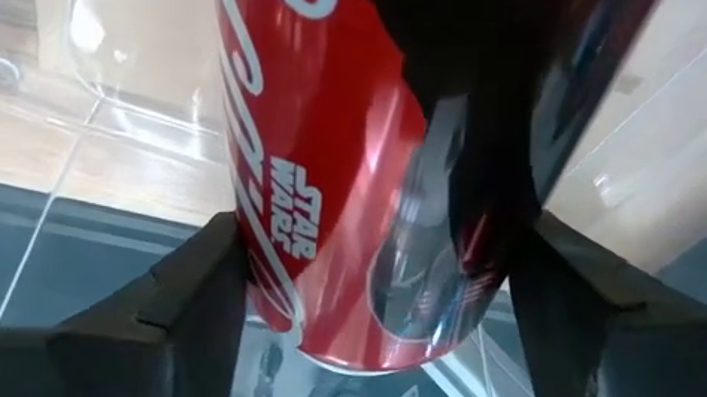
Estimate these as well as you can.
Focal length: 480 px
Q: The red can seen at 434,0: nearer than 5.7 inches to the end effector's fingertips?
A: Yes
